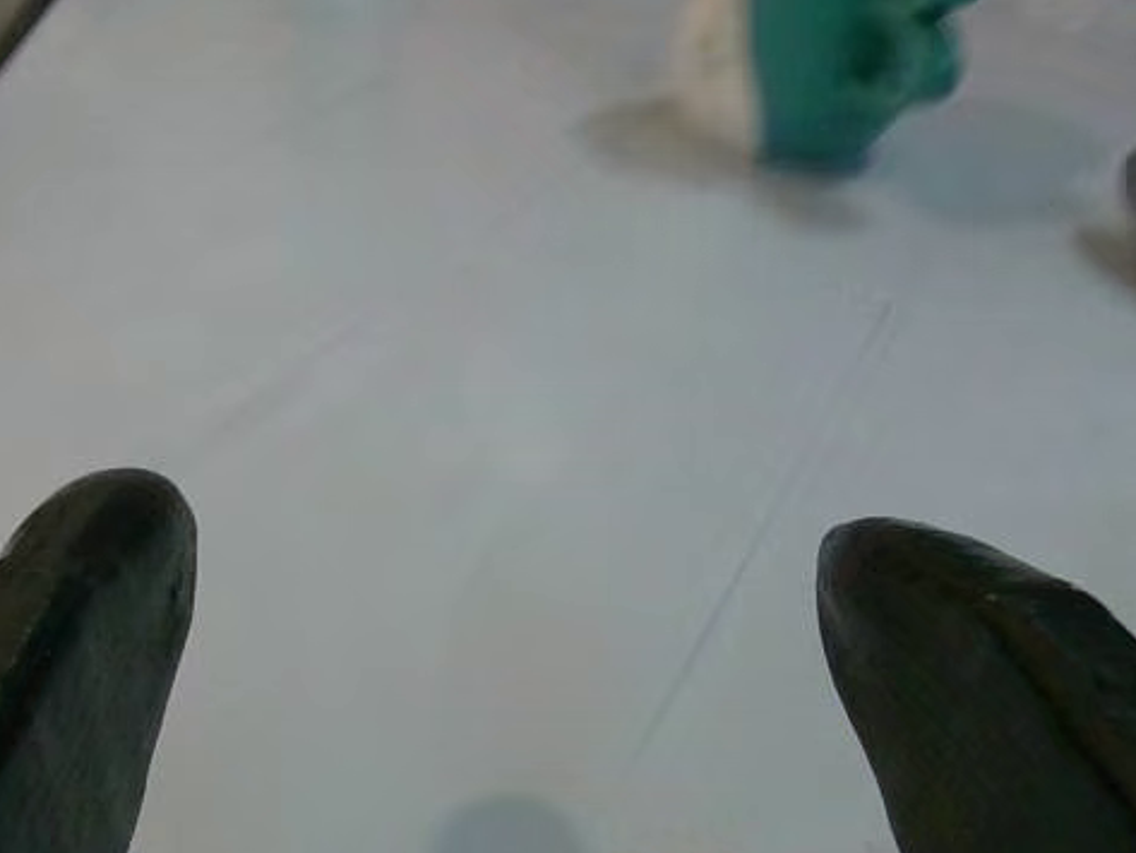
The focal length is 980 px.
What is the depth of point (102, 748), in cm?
7.5
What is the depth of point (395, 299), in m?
0.251
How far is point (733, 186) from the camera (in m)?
0.307
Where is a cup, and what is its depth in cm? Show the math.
Position in the image: (841, 18)
Edges: (676, 37), (957, 37)
Size in the image = 957 - 676 = 281 px
True size ≈ 8.2 cm
Distance = focal length · true size / size in the image = 980 · 8.2 / 281 = 28.6 cm
